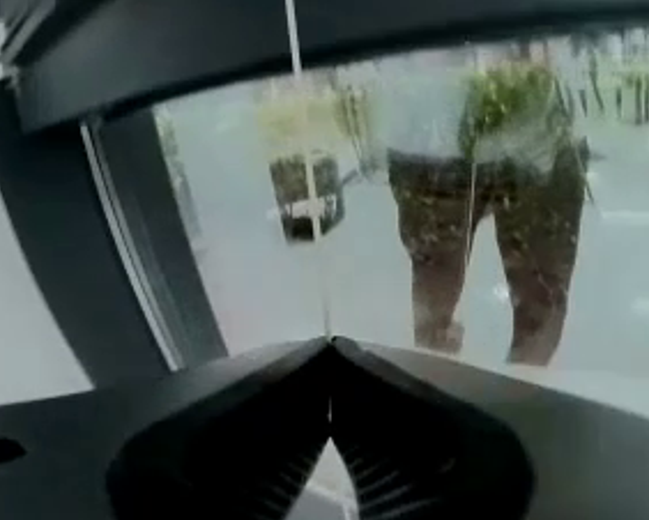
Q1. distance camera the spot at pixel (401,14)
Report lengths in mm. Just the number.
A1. 86

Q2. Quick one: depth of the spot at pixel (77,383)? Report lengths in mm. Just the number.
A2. 456

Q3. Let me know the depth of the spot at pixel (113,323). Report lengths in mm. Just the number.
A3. 467

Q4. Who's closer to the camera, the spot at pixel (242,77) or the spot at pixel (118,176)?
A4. spot at pixel (242,77)

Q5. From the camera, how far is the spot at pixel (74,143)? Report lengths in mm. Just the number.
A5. 366

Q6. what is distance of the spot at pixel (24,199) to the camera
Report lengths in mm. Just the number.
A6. 336

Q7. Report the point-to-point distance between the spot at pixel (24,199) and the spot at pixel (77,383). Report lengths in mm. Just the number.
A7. 274

